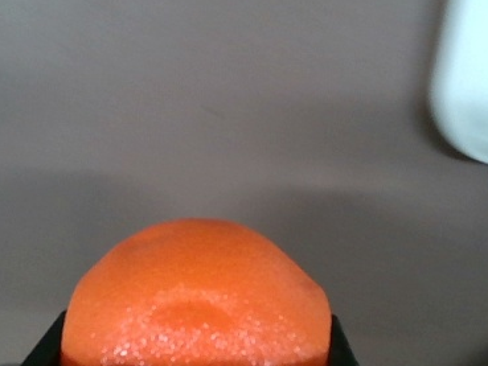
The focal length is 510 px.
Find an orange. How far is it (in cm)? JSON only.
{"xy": [196, 330], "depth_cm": 11.2}
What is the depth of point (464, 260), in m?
0.27
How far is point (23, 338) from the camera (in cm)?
28.0
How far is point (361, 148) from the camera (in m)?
0.25
